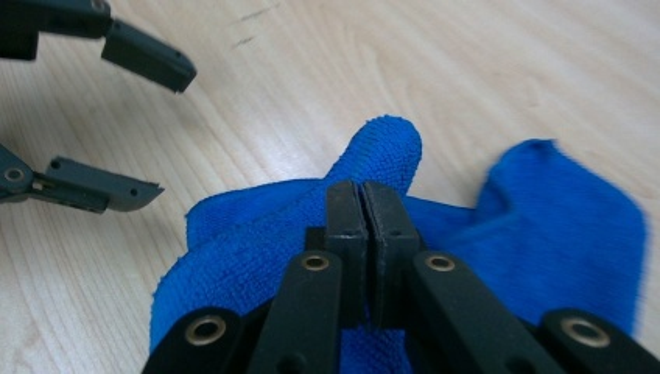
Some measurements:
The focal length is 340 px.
Input: the depth at the blue cloth at [545, 234]?
Output: Approx. 16.1 cm
Input: I'd like the distance from the camera to pixel [220, 52].
Output: Approx. 22.2 cm
Input: what is distance of pixel [58, 228] to the camera
Output: Approx. 16.8 cm
Input: The blue cloth at [545, 234] to pixel [514, 136], how far?
Output: Approx. 5.8 cm
Input: depth of pixel [632, 304]
Output: Approx. 14.6 cm
Input: How much distance separates the camera from pixel [596, 155]?
Output: Approx. 18.3 cm
Input: Relative to the camera, is pixel [95, 250] farther off than pixel [514, 136]?
Output: No
